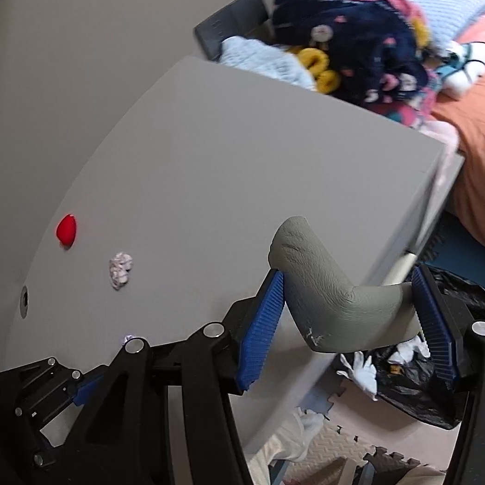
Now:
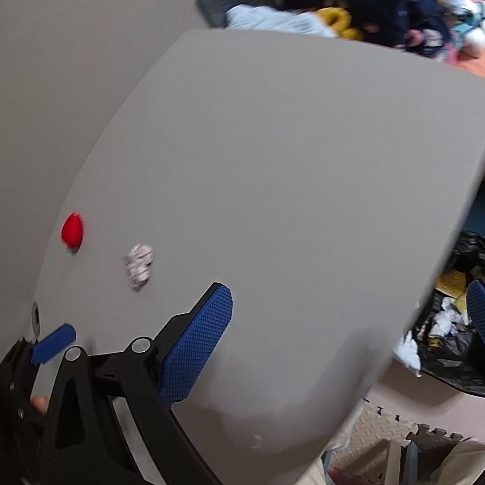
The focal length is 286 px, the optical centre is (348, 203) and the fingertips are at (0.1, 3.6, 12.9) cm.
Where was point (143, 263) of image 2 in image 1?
[123, 269]
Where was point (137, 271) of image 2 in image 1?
[118, 274]
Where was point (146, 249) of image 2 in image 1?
[127, 257]
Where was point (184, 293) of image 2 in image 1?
[155, 297]
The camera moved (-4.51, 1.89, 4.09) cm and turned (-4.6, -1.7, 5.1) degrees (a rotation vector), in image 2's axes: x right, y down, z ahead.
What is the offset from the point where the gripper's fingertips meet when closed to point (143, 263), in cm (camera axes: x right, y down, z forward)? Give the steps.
Same point in image 1: (123, 269)
Lens distortion: too large to triangulate
Depth ≈ 20.4 cm
Right of the camera ≈ -18.5 cm
Down from the camera ≈ 5.4 cm
From the fingertips = (right, down, depth) - fingertips = (-18.5, 5.4, 20.4) - (0.1, 3.6, 12.9) = (-18.6, 1.8, 7.5) cm
Between the fingers? no
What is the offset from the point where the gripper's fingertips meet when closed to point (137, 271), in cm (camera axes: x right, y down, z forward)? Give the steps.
Same point in image 1: (118, 274)
Lens distortion: too large to triangulate
Depth ≈ 19.7 cm
Right of the camera ≈ -18.8 cm
Down from the camera ≈ 6.0 cm
From the fingertips = (right, down, depth) - fingertips = (-18.8, 6.0, 19.7) - (0.1, 3.6, 12.9) = (-18.9, 2.4, 6.8) cm
Between the fingers? no
